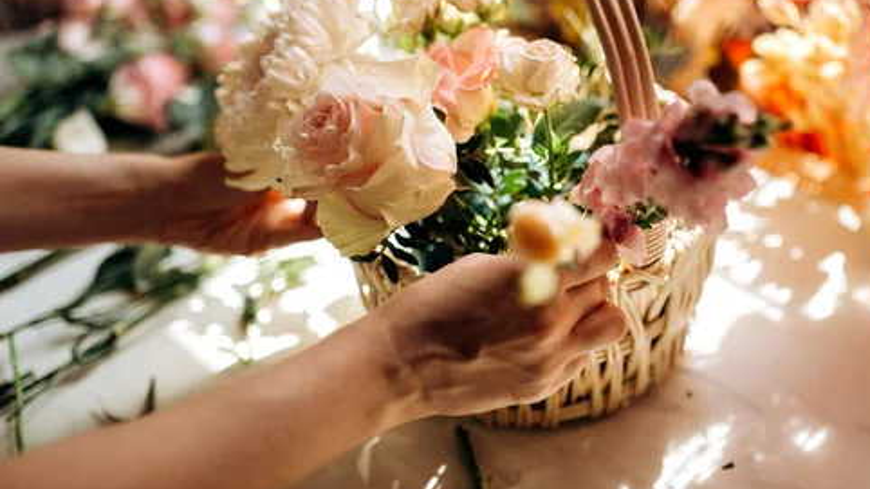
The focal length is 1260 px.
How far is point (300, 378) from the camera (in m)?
0.673
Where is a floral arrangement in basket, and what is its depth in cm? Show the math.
Position in the image: (462, 129)
Edge pixels: (224, 74), (749, 183)
Span in pixels = sqrt((749 - 224)^2 + (183 - 74)^2) = 536 px
Real span ≈ 31.4 cm
Depth = focal length * real span / span in pixels = 1260 * 31.4 / 536 = 73.8 cm
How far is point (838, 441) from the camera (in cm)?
83.4
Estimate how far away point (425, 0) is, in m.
0.795
